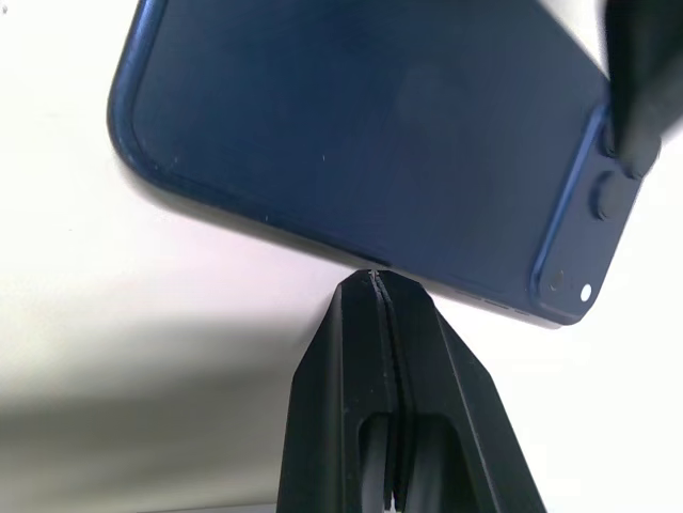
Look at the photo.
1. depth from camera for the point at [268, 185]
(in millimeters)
79 millimeters
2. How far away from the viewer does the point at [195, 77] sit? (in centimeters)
7.1 centimeters
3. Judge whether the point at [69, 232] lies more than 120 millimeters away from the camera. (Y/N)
N
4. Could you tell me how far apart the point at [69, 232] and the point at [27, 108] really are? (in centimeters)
2.2 centimeters
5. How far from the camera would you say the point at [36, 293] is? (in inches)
2.9 inches
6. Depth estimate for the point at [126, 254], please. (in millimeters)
80 millimeters
